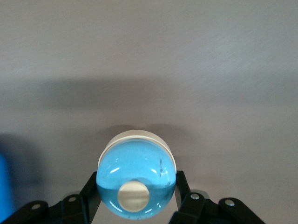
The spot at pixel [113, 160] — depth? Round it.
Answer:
0.12 meters.
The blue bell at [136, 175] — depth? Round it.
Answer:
0.11 meters.
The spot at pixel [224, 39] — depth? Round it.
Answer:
0.16 meters.
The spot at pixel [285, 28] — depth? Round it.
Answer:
0.16 meters.
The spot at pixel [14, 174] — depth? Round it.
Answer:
0.19 meters.
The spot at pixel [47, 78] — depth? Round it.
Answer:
0.17 meters.
